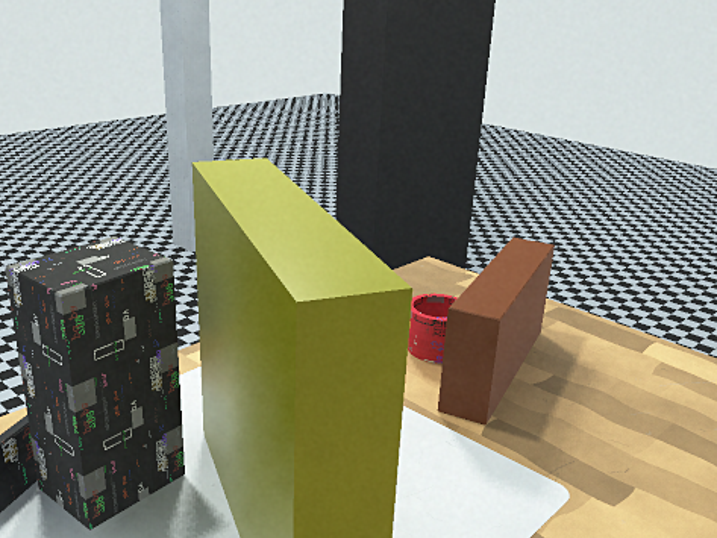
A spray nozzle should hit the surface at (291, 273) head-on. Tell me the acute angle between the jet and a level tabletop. approx. 90 deg
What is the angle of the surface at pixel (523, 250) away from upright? approx. 90 deg
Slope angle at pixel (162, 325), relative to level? approx. 90 deg
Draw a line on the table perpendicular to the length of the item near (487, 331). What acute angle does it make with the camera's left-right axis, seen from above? approx. 24 deg
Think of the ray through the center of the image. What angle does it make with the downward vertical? approx. 68 deg
